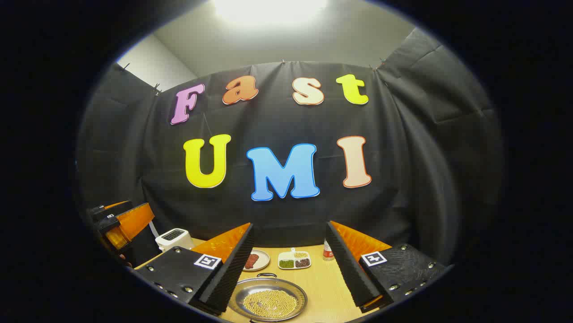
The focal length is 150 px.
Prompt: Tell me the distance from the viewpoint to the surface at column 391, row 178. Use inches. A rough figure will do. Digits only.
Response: 27

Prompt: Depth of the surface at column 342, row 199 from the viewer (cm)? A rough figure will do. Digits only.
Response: 71

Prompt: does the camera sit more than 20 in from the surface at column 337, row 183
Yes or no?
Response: yes

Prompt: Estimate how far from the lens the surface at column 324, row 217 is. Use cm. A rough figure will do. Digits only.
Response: 71

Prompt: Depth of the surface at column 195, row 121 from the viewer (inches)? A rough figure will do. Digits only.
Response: 29

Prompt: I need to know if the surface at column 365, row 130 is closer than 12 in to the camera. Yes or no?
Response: no

